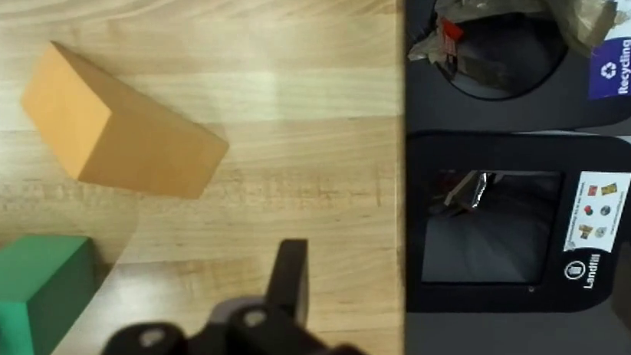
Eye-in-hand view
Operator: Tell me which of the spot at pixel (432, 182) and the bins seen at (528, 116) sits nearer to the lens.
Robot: the bins seen at (528, 116)
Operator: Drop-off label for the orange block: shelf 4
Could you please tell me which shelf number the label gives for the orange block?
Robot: The label gives shelf 4 for the orange block.
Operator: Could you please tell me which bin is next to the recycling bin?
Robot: The landfill bin
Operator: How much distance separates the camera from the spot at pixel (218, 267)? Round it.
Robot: 13 inches
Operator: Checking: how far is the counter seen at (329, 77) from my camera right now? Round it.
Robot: 12 inches
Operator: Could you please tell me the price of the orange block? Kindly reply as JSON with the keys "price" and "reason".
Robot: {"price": null, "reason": "The price can't be told from a photo."}
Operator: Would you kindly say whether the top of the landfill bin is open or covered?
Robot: Open
